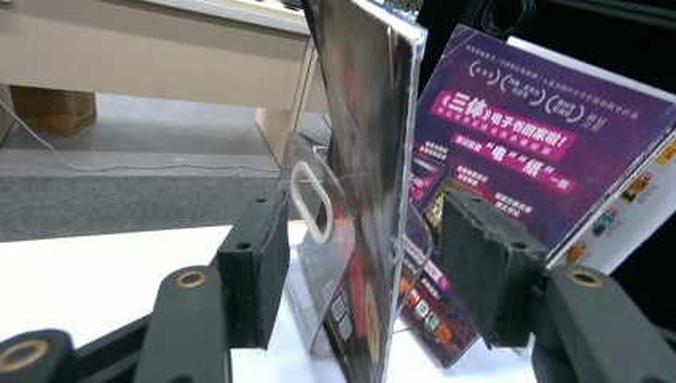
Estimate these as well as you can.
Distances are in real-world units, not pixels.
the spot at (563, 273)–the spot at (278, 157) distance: 1.86 metres
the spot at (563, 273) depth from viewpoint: 0.07 metres
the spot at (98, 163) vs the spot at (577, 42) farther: The spot at (98, 163)
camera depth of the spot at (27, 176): 1.29 metres
